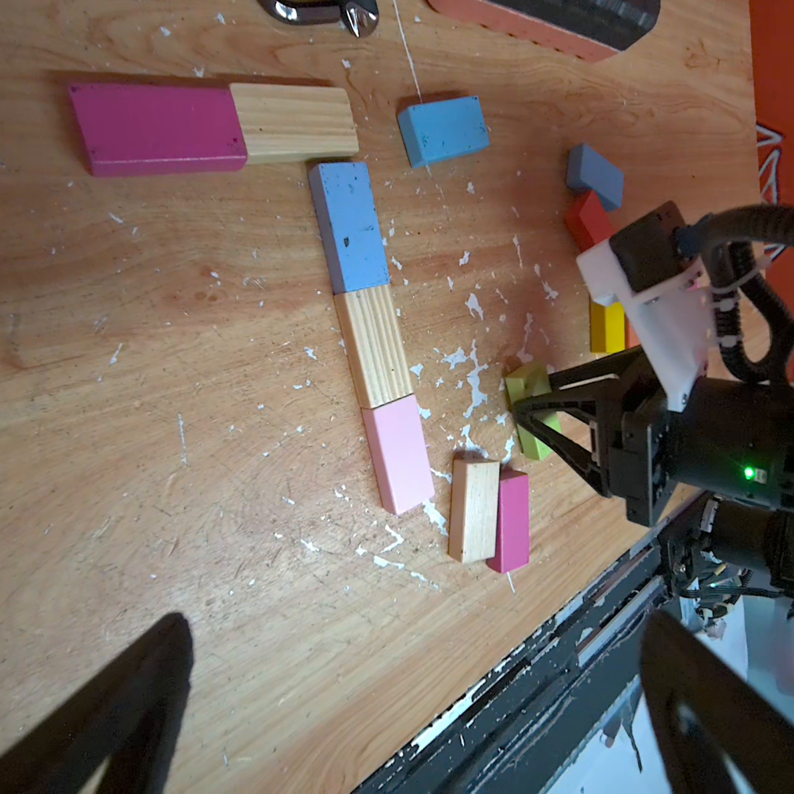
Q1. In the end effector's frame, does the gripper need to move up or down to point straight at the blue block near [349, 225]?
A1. To aim directly at the blue block near [349, 225], the end effector must shift, in its own frame, up.

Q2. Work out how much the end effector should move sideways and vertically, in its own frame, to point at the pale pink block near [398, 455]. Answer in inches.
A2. To center the pale pink block near [398, 455] on the tool axis, the gripper moves 0.4 in to the left and 2.4 in down.

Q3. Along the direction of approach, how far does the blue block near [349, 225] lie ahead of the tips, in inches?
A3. 7.1 in or so.

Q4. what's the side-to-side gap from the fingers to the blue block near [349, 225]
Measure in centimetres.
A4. Roughly 3.4 cm to the left for the blue block near [349, 225].

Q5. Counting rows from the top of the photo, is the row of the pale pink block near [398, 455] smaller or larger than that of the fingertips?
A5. The row number is smaller for the pale pink block near [398, 455].

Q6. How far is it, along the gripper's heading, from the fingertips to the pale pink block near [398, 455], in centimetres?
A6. Close to 14.6 cm.

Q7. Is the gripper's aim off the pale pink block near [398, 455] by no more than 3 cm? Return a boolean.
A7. false

